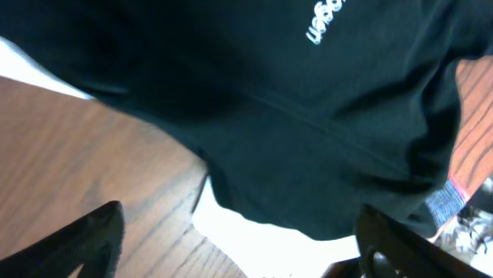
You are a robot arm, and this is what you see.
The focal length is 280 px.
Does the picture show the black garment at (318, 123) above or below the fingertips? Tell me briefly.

In the picture, the black garment at (318, 123) is above the fingertips.

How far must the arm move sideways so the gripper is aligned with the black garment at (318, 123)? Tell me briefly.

Just about 2.0 inches right.

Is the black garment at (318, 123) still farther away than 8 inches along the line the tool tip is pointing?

no

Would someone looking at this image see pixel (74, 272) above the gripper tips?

No.

